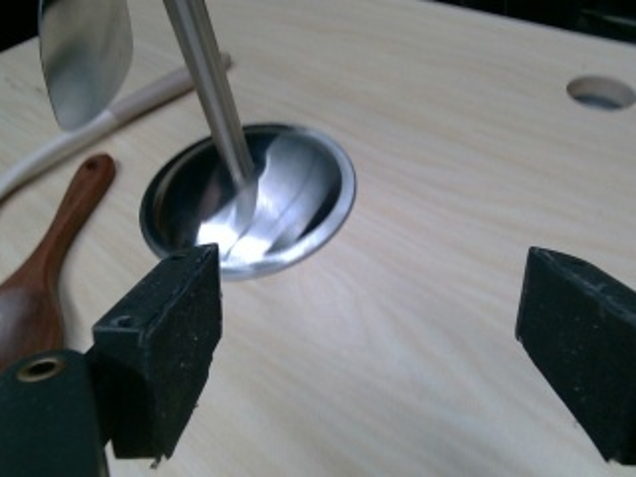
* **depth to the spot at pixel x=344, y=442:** 191 mm
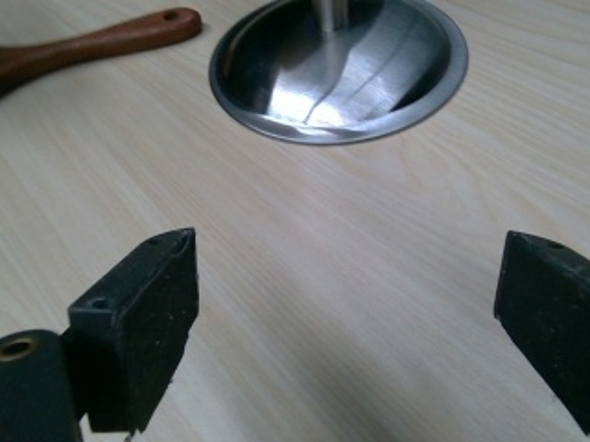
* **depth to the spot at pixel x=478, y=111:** 196 mm
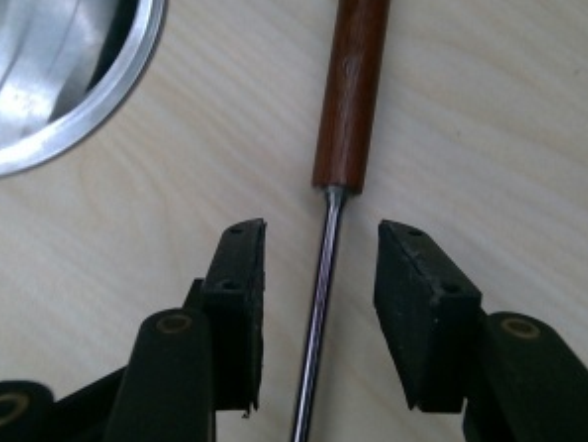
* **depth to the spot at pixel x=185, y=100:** 160 mm
